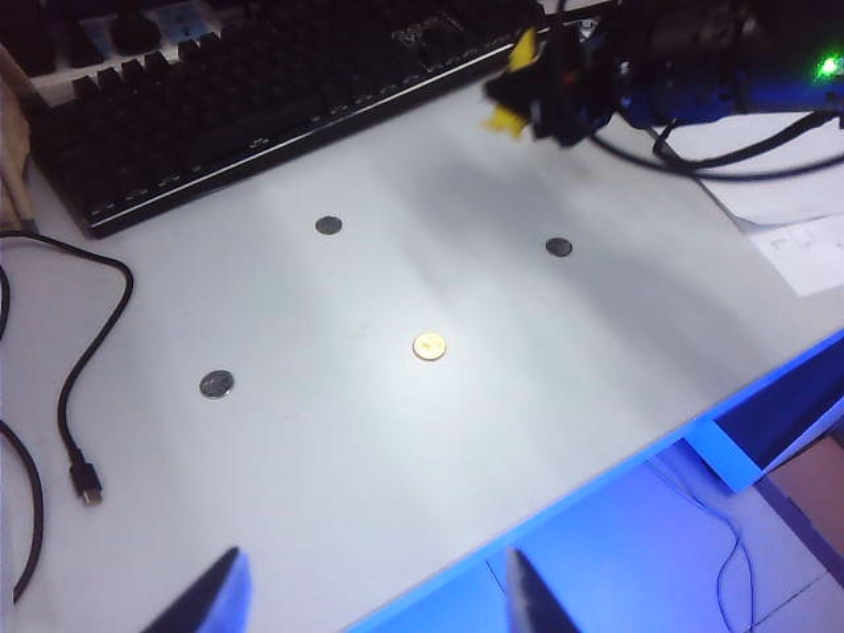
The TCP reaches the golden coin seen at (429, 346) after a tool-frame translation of 0.4 cm right, 11.3 cm down and 24.7 cm forward.
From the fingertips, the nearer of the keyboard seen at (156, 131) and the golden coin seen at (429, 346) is the golden coin.
